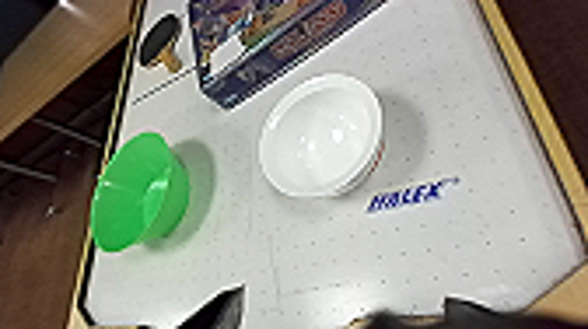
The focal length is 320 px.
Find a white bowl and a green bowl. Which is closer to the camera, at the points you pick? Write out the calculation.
White bowl: pixel (320, 141), depth: about 40.5 cm
Green bowl: pixel (141, 190), depth: about 60.8 cm
Comparison: 40.5 < 60.8
Closer: white bowl
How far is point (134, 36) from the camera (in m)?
0.90
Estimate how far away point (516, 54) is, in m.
0.30
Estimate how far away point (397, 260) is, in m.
0.32
